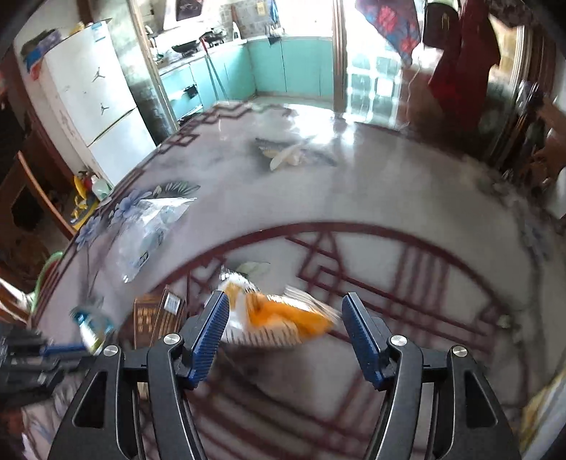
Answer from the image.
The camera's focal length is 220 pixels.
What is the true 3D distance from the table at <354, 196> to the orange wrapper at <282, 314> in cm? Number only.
14.8
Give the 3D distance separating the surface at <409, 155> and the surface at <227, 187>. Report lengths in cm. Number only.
24.2
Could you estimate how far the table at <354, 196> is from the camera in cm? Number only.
22.1
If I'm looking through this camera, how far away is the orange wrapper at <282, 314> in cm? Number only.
12.5
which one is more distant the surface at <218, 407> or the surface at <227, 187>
surface at <227, 187>
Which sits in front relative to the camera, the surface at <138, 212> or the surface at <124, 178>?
surface at <138, 212>
